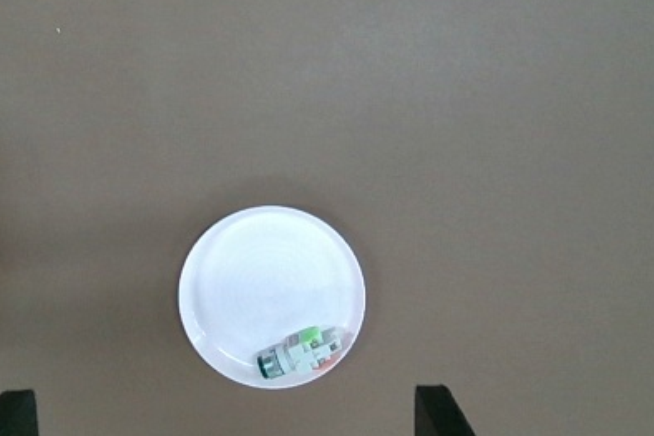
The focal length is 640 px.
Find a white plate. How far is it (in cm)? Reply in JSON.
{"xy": [271, 272], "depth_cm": 64.2}
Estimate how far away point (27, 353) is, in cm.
66.3
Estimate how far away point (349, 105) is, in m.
0.63
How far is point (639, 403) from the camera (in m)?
0.64
